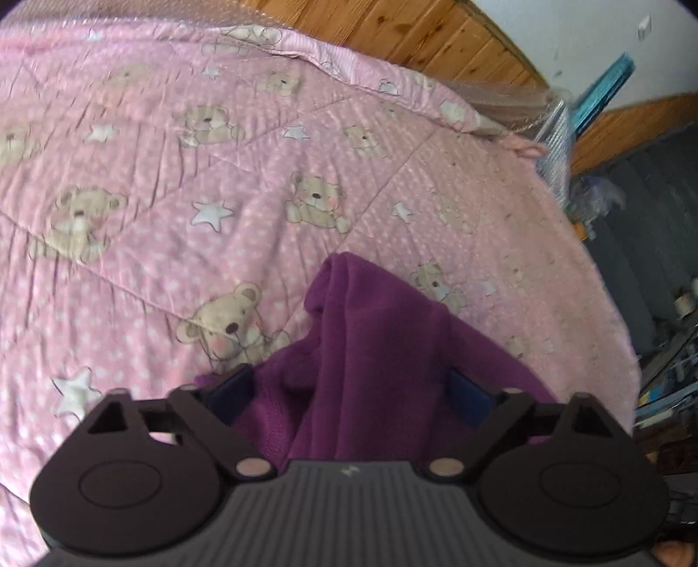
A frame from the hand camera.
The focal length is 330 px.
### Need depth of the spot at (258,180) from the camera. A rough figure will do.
Close to 22 cm.

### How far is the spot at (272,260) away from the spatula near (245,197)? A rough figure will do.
I don't see any spatula in this image.

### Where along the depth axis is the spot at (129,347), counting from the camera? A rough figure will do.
Its depth is about 13 cm.

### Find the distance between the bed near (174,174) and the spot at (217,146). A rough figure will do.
Close to 5 cm.

